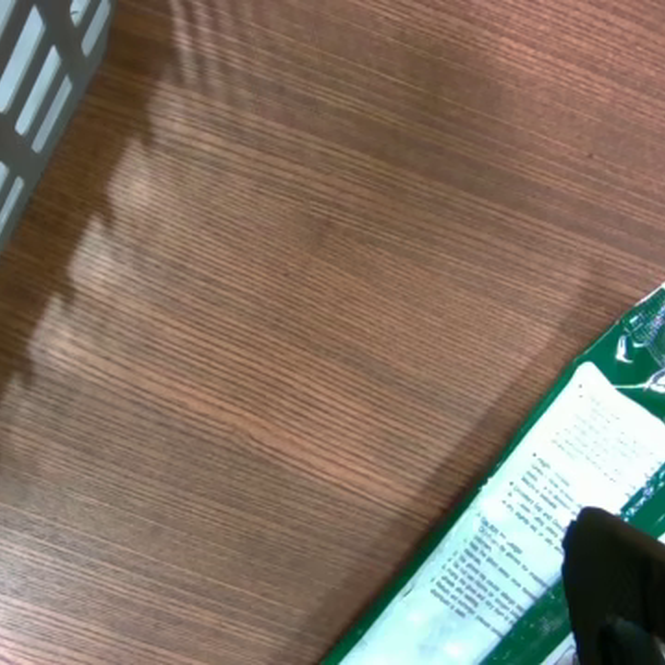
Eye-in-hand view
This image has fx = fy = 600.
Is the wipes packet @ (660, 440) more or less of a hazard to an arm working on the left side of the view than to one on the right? Less.
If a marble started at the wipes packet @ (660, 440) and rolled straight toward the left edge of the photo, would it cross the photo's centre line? Yes.
